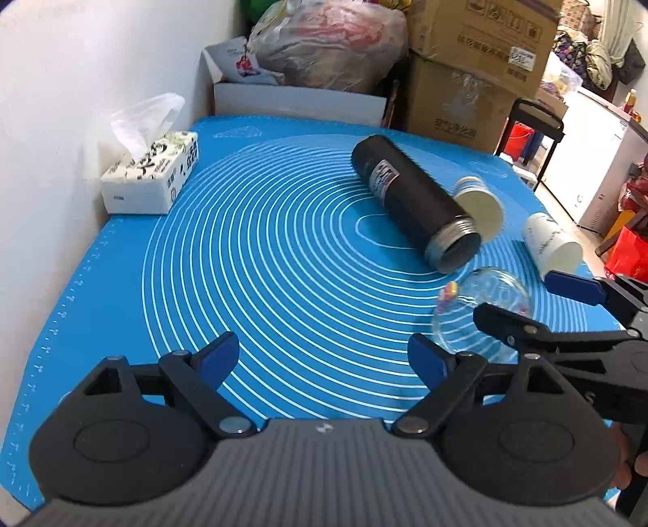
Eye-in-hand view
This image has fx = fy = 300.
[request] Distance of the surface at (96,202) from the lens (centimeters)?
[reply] 28.2cm
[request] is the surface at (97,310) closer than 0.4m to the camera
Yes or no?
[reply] yes
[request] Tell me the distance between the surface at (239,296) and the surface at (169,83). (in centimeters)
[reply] 40.0cm
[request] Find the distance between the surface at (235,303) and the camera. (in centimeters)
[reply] 24.2cm
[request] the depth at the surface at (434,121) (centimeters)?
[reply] 61.0cm
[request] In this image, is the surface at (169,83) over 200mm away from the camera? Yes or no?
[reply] yes
